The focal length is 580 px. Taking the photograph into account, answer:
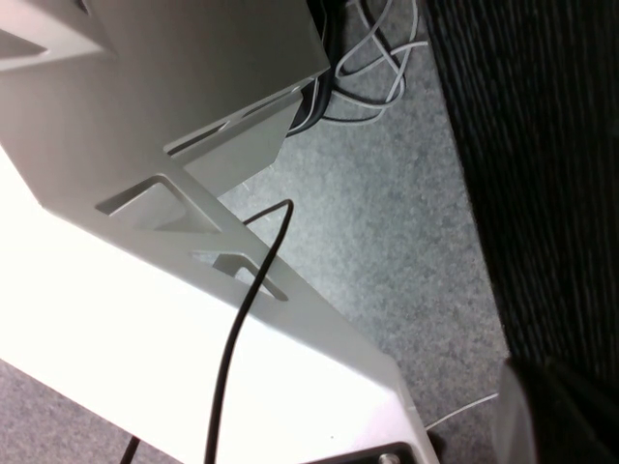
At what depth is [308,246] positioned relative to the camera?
104.6 centimetres

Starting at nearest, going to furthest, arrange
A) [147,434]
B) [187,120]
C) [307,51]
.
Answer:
[147,434] < [187,120] < [307,51]

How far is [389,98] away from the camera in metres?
0.89

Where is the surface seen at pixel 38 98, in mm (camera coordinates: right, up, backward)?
(-139, 75, -312)

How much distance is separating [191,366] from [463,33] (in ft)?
0.64

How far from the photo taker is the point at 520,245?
0.23m

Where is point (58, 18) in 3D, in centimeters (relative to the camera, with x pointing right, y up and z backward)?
(-11.8, 10.7, -28.7)

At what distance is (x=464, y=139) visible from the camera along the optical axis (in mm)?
207

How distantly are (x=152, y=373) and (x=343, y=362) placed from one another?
0.10 meters

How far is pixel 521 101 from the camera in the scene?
205 millimetres

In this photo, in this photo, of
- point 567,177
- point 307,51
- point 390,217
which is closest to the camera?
point 567,177

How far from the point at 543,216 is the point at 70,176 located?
0.799ft

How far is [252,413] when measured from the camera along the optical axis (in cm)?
28.3

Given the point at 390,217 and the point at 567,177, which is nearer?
the point at 567,177

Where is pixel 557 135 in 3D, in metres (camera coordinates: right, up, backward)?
(0.093, 0.038, -0.215)

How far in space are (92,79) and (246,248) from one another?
137 mm

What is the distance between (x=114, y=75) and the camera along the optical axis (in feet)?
1.22

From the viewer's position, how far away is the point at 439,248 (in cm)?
99.7

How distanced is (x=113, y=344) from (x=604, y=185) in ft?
0.77

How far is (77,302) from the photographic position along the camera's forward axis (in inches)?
11.63

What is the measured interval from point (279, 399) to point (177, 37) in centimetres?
29.2

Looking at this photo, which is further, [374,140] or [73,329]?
[374,140]
